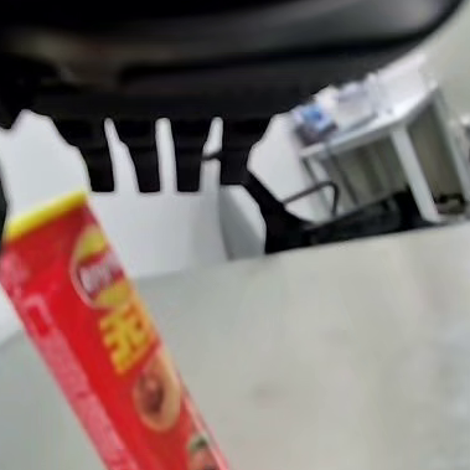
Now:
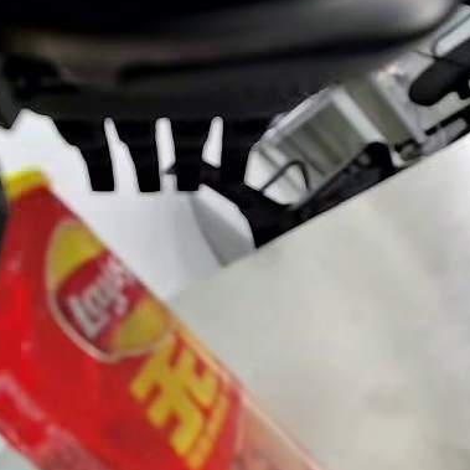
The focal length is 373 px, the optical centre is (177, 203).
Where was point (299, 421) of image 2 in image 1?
[221, 406]
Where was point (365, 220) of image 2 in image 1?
[342, 273]
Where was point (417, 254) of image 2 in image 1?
[357, 318]
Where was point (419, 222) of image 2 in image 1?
[374, 293]
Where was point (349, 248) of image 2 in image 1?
[318, 292]
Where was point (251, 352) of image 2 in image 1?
[212, 346]
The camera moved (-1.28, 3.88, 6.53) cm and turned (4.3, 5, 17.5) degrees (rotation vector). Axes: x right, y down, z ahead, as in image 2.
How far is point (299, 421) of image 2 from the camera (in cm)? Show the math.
Match in image 1: (221, 406)
Lens distortion: small
Corrected for the turn = (221, 406) rotated by (-4.3, -5, -17.5) degrees = (255, 422)
Parallax in x = 255 − 299 = -44 px
Pixels from centre = 255 − 177 = 78 px
Depth = (focal length × move right − pixels from centre × move ahead) / parallax = (373 × (-1.28) − 78 × 6.53) / (-44) = (-477.44 − 509.34) / (-44) = -986.78 / (-44) = 22.4 cm
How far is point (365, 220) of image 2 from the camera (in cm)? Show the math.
Match in image 1: (342, 273)
Lens distortion: small
Corrected for the turn = (342, 273) rotated by (-4.3, -5, -17.5) degrees = (324, 252)
Parallax in x = 324 − 365 = -41 px
Pixels from centre = 324 − 177 = 147 px
Depth = (focal length × move right − pixels from centre × move ahead) / parallax = (373 × (-1.28) − 147 × 6.53) / (-41) = (-477.44 − 959.91) / (-41) = -1437.35 / (-41) = 35.1 cm
